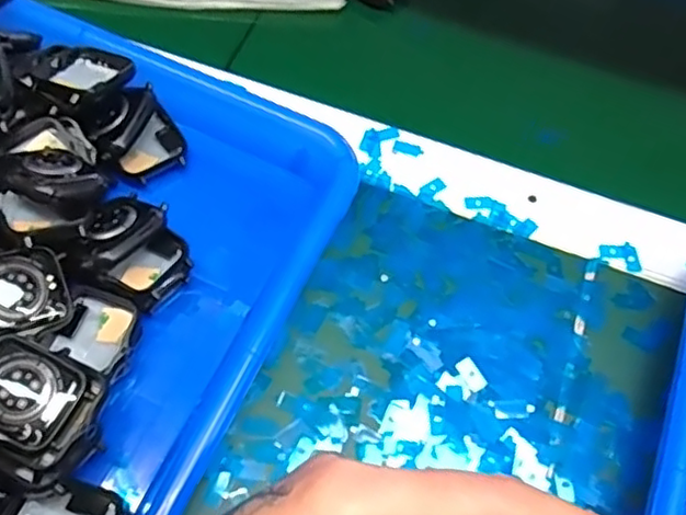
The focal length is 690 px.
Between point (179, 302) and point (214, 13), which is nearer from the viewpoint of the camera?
point (179, 302)

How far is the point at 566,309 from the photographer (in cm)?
34.2

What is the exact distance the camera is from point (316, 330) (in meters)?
0.324

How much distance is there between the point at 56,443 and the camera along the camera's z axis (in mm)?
257

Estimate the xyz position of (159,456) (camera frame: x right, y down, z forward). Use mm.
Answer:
(-78, 84, 286)

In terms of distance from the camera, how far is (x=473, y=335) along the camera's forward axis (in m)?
0.329

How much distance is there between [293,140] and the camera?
1.158ft

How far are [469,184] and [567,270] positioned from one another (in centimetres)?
6.7

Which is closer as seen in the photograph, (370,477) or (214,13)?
(370,477)

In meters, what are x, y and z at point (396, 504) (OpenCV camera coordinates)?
(0.013, 0.062, 0.172)

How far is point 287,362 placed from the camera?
31.6cm

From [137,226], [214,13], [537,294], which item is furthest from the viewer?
[214,13]

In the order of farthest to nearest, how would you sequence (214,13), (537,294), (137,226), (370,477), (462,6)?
1. (462,6)
2. (214,13)
3. (537,294)
4. (137,226)
5. (370,477)

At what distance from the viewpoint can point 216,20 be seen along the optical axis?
414 mm

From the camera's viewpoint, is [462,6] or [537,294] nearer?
[537,294]

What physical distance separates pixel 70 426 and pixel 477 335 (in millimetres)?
185

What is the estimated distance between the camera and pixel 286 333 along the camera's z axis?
32.1cm

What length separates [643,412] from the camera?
323 mm

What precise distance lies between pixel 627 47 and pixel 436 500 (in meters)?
0.703

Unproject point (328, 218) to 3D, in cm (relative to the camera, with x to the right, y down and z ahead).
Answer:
(-0.7, -1.8, 32.3)

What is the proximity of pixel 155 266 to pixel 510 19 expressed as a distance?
0.809m

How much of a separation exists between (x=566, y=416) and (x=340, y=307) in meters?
0.115

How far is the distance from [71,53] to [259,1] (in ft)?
0.411
